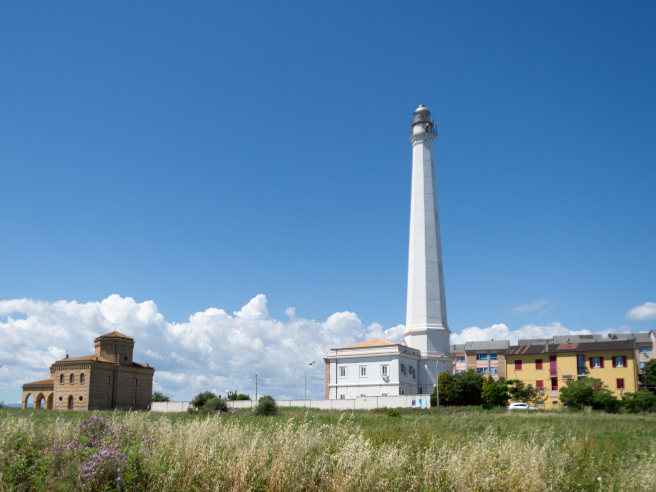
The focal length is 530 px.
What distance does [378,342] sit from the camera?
56955 mm

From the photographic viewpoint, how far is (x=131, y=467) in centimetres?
789

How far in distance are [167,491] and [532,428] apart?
16964mm

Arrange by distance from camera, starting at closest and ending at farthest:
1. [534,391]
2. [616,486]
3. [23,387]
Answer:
[616,486]
[534,391]
[23,387]

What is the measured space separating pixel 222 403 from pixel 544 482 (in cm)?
3766

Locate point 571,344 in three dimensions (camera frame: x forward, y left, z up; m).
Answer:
(62.01, -28.11, -11.44)

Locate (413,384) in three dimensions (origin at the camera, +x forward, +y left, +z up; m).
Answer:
(56.91, -9.15, -14.88)

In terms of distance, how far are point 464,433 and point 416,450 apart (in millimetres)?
5865

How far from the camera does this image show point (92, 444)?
904 cm

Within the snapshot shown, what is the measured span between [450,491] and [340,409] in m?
37.9

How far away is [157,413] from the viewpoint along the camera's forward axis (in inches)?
1228

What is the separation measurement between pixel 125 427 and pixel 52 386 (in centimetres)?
6763

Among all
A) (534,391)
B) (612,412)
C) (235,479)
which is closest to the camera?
(235,479)

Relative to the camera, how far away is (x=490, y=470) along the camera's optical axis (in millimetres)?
8814

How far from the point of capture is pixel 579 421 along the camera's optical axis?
93.8 ft

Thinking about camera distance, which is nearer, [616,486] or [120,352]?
[616,486]

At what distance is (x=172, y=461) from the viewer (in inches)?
324

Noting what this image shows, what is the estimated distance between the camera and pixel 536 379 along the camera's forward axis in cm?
6107

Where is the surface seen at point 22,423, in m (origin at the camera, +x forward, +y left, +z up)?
(11.08, 6.50, -3.78)

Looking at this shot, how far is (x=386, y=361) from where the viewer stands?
54.6 metres

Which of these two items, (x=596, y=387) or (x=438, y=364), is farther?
(x=438, y=364)

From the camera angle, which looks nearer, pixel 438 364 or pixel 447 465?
pixel 447 465

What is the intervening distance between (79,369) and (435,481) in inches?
2534
